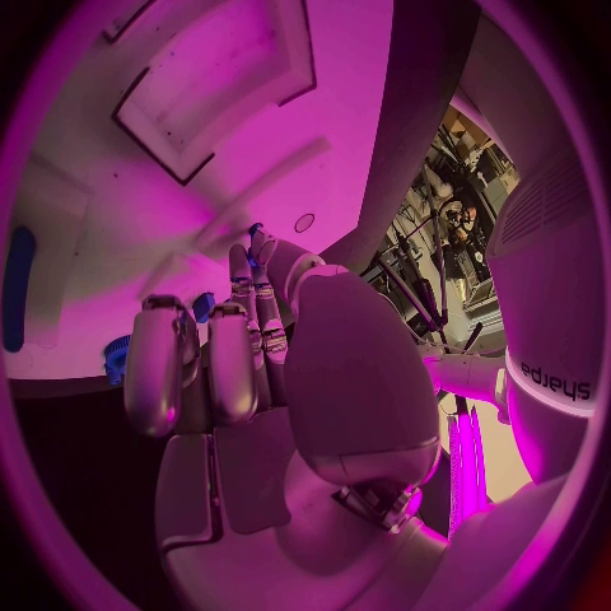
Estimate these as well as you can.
Operator: How far away does pixel (337, 245) sit from the point where this was shot?
Robot: Roughly 28.5 cm from the viewpoint.
Operator: For this photo, is pixel (281, 149) or pixel (354, 246) closer to the camera?
Robot: Pretty sure it's pixel (281, 149).
Operator: What depth would a depth sensor at the camera report for pixel (181, 261)?
Robot: 10.9 cm or so.
Operator: Please report the distance between the lens and pixel (293, 205).
Robot: Around 12.9 cm.
